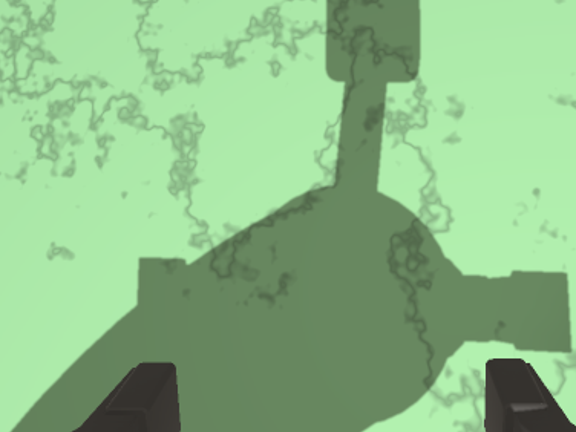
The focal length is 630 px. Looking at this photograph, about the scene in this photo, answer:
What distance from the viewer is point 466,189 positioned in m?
0.211

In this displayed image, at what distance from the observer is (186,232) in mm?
236

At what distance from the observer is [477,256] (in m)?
0.208

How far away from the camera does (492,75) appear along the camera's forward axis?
213 millimetres

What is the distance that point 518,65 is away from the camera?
0.211m

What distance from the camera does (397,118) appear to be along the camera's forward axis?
220mm

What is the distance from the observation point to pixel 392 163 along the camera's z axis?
0.219 metres

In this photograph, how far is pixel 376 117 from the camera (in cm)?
22.2

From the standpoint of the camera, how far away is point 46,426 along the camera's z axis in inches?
9.51
